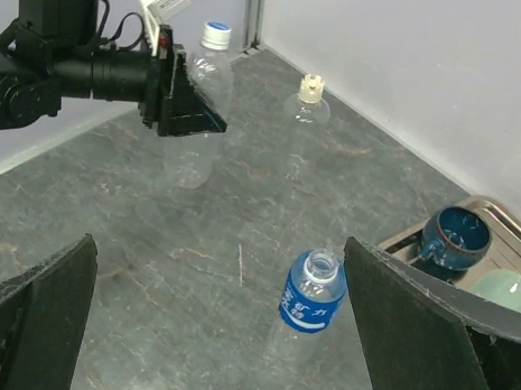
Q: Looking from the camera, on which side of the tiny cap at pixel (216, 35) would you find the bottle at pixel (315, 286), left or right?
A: Right.
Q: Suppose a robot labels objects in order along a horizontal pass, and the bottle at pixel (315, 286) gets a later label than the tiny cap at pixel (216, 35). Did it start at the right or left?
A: Left.
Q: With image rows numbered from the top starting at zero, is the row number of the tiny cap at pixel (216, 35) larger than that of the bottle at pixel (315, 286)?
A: No.
